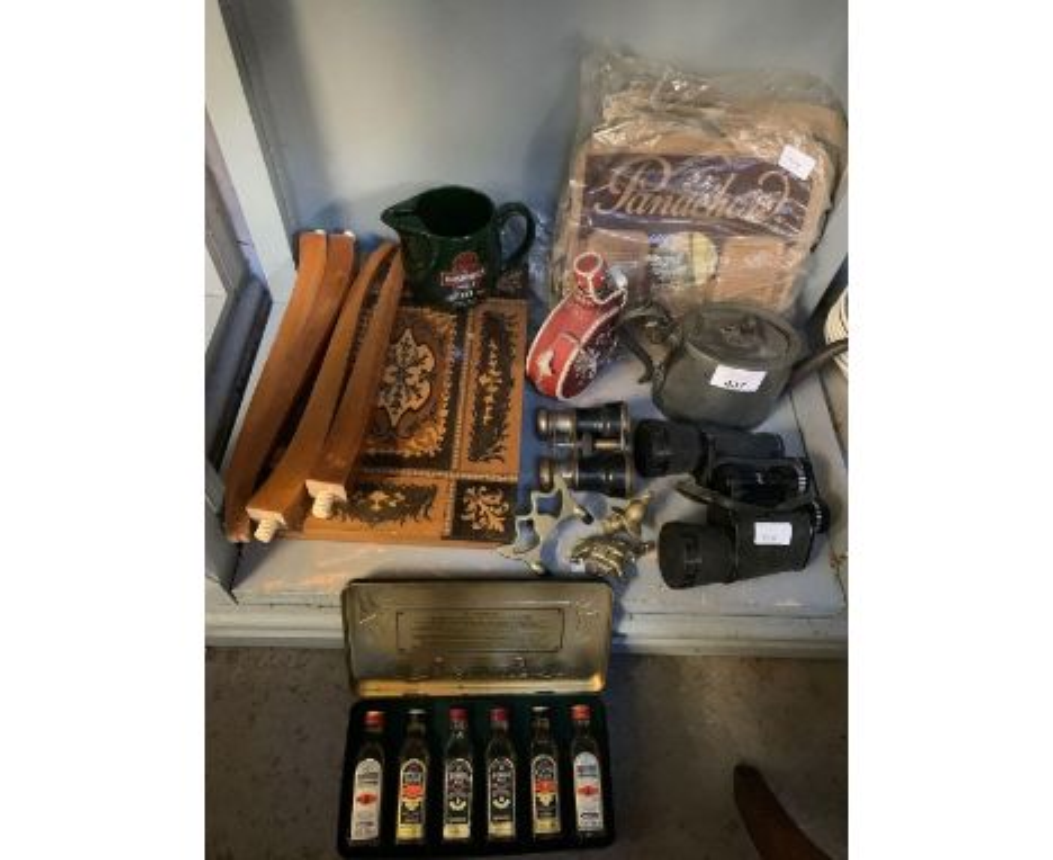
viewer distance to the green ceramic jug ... 0.99m
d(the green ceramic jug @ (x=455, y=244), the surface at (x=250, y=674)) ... 0.50m
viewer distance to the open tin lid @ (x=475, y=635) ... 0.97m
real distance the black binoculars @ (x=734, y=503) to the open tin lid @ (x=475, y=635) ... 0.29m
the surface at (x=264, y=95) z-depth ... 0.96m
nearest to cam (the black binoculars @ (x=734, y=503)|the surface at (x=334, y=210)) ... the black binoculars @ (x=734, y=503)
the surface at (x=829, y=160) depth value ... 0.95m
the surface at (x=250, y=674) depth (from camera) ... 1.02m
